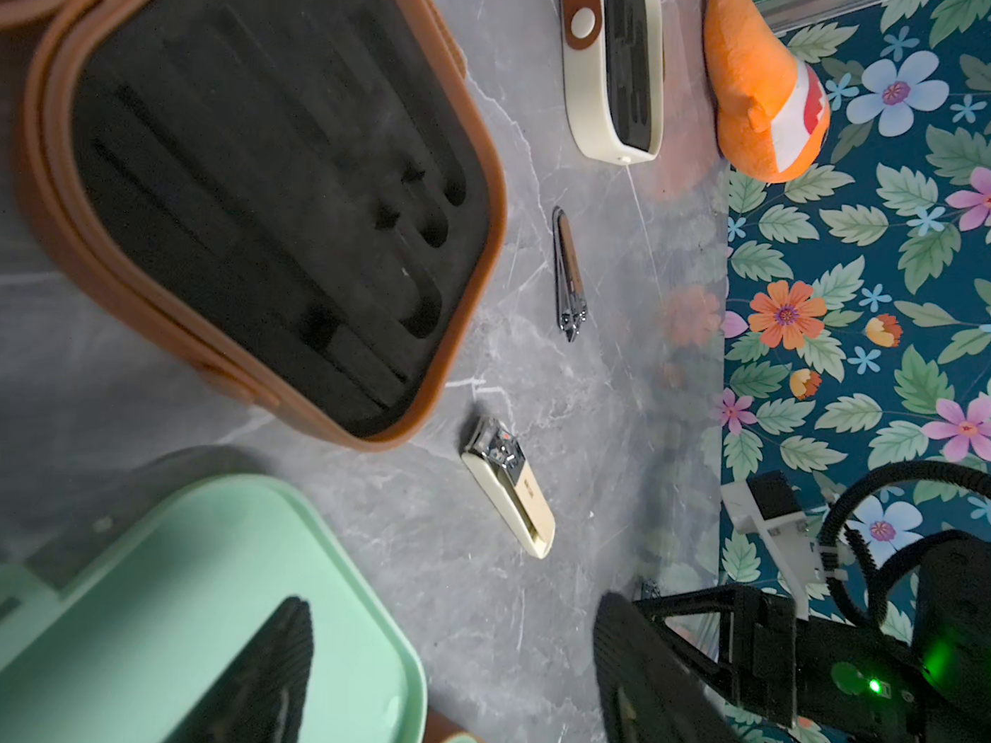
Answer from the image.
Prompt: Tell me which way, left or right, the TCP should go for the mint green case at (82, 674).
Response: left

